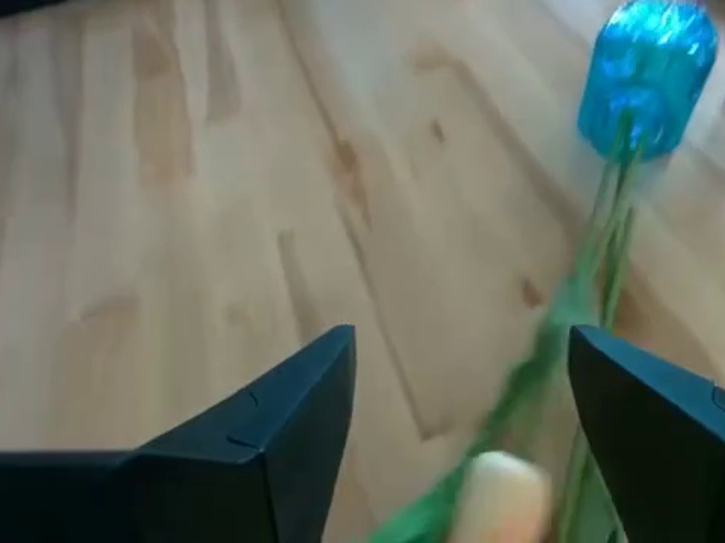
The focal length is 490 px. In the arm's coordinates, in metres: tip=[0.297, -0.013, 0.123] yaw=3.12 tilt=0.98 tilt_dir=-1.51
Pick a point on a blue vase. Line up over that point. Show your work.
Blue vase: at (653, 58)
Spot straight below the gripper: (486, 472)
Gap right in the image ≈ 0.106 m
Gap up in the image ≈ 0.203 m
Image right, in the arm's axes = (cos(yaw), sin(yaw)) = (cos(3.12), sin(3.12)) = (-1.000, 0.022)
Image up, in the arm's axes = (-sin(yaw), cos(yaw)) = (-0.022, -1.000)
Move = gap right × image right + gap up × image up = 0.106 × (-1.000, 0.022) + 0.203 × (-0.022, -1.000) = (-0.110, -0.201) m
New position = tip + move = (0.297, -0.013) + (-0.110, -0.201) = (0.187, -0.214) m
Distance to move = √((-0.110)² + (-0.201)²) = 0.229 m
Lined up to begin with (within 0.02 m)? 0.229 ≥ 0.02, so no
